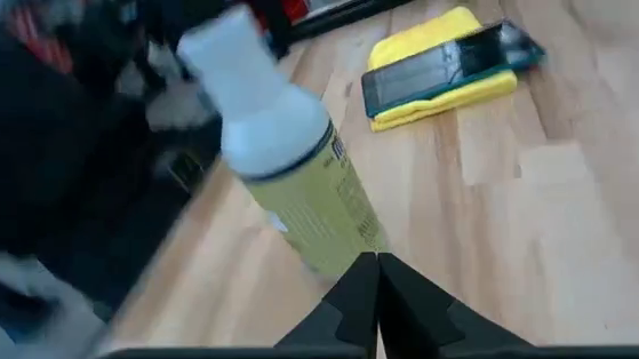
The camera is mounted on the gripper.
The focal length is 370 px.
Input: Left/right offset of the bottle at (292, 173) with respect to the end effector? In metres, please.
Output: 0.038 m to the left
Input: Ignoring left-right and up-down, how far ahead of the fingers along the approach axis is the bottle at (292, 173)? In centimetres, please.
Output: 9.2 cm
